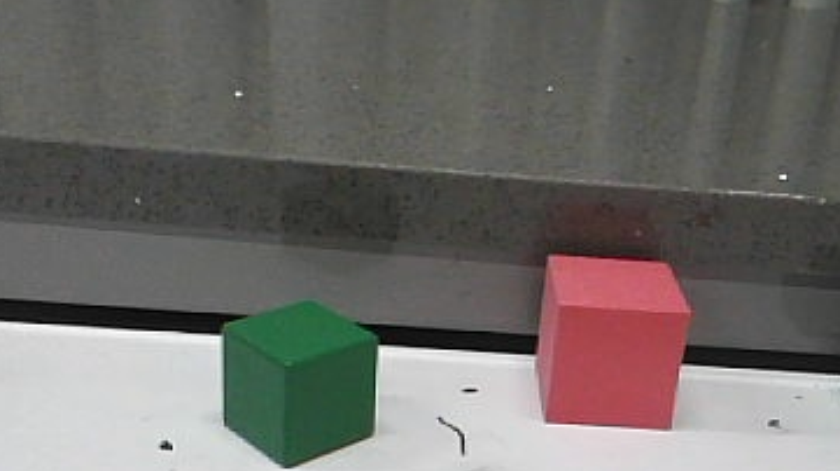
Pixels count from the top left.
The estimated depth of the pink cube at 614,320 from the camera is 504mm.
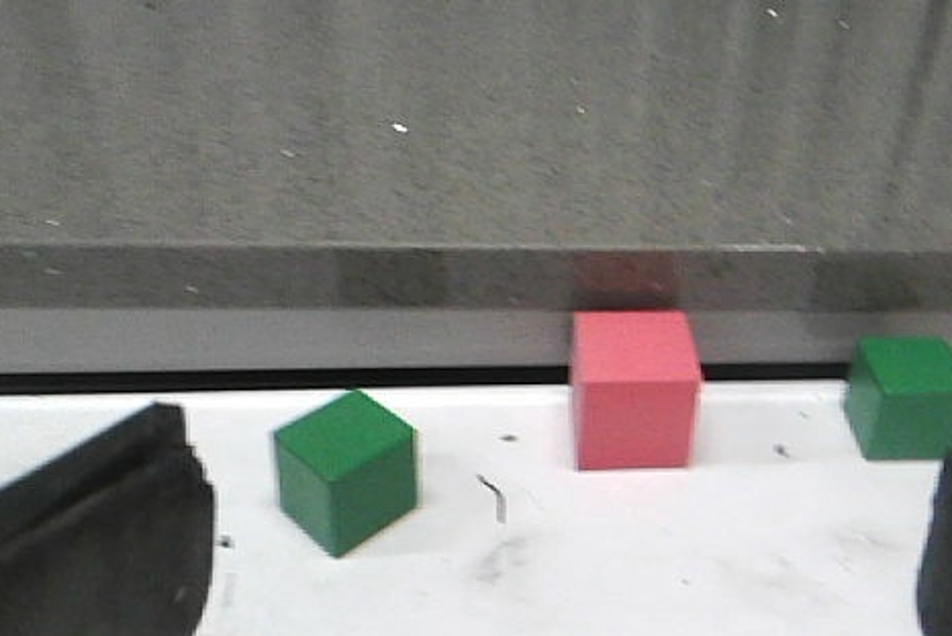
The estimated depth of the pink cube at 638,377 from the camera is 488mm.
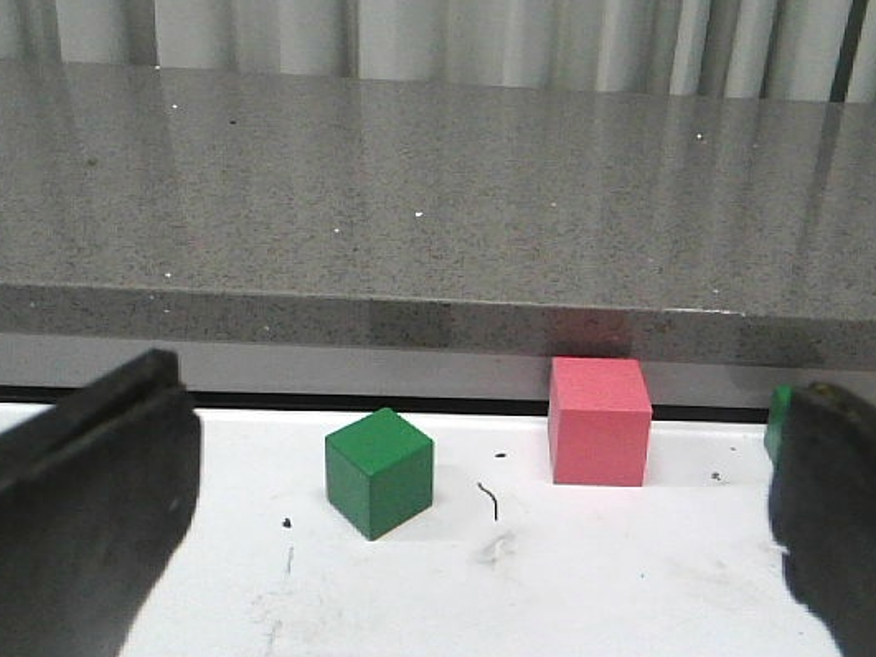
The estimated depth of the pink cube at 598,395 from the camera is 522mm.
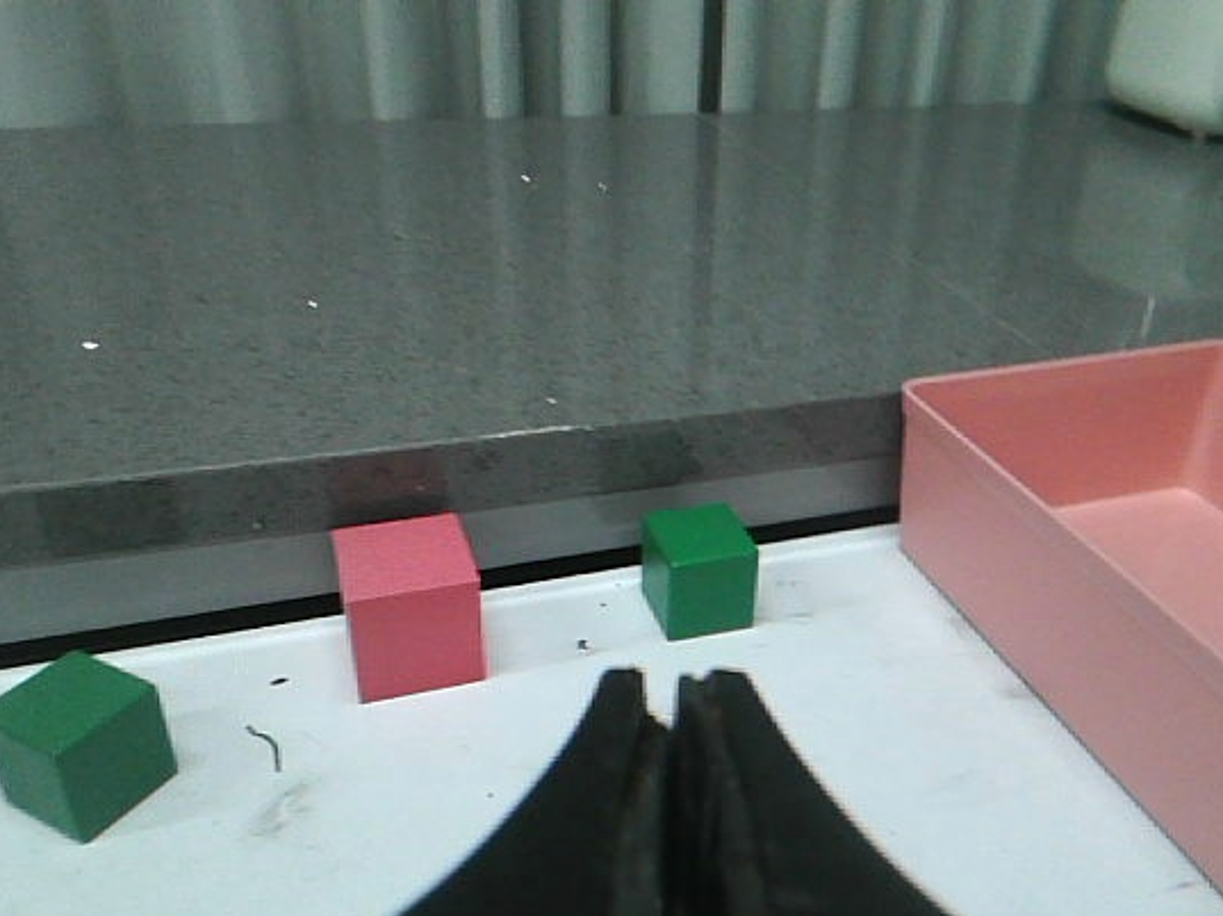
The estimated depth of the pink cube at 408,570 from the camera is 517mm.
